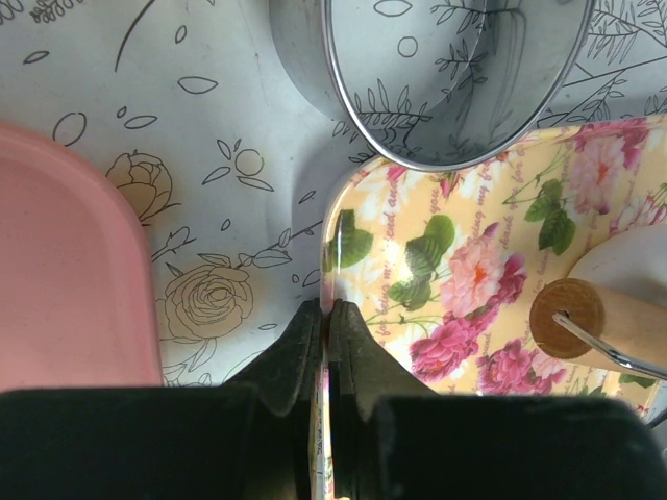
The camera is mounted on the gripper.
the point at (7,231) depth estimate - 4.0 inches.
closer: the point at (439,425) or the point at (586,43) - The point at (439,425).
camera-to-point at (596,240) distance - 7.6 inches.
the point at (172,66) distance from viewpoint - 4.1 inches.
range the point at (7,231) to the point at (227,264) - 2.1 inches.
point-to-point distance the point at (172,66)–the point at (586,43) - 5.3 inches.
the point at (203,188) observed depth - 4.7 inches.
